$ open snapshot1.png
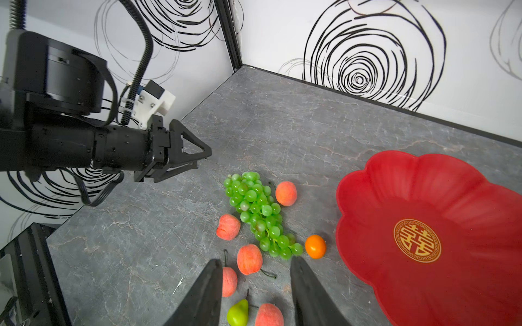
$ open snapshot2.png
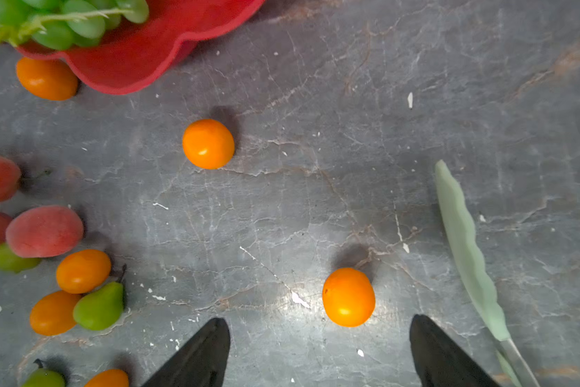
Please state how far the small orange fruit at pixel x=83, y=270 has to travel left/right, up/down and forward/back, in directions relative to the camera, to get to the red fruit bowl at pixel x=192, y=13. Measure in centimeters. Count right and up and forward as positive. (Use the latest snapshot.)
[9.1, 18.5, -0.8]

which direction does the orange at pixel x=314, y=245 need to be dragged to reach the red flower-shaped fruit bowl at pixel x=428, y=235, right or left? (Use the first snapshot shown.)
right

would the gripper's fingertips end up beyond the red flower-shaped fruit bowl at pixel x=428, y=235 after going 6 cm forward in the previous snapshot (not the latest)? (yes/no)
No.

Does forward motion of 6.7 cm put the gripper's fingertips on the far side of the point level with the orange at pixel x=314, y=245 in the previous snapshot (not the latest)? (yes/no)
No.

